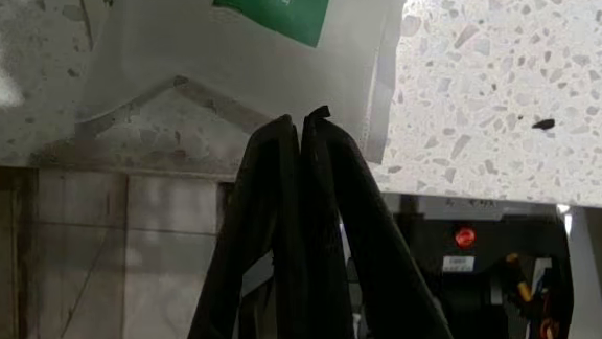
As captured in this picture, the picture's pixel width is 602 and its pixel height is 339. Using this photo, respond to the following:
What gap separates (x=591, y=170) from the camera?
21.4 cm

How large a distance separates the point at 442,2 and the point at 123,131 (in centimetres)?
9.7

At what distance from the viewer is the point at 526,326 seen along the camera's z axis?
3.466ft

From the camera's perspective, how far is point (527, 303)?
105.1 centimetres

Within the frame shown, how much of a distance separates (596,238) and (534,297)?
0.412 ft

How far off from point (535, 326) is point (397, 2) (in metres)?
0.97

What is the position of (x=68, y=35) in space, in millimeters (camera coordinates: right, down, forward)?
(-65, -38, 185)

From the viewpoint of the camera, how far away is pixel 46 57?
186mm

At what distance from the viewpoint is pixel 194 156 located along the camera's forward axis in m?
0.20

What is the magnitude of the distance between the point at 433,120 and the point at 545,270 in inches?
35.01

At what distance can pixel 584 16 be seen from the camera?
19.9 cm

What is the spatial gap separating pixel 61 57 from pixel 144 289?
3.459 ft

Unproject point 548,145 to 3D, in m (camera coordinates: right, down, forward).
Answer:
(0.073, -0.007, 0.210)

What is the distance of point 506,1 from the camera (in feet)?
0.64

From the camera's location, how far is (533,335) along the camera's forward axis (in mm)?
1057

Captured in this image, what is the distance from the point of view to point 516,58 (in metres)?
0.20

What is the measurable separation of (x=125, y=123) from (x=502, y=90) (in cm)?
11.0

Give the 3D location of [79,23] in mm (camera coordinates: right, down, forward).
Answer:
(-62, -41, 185)
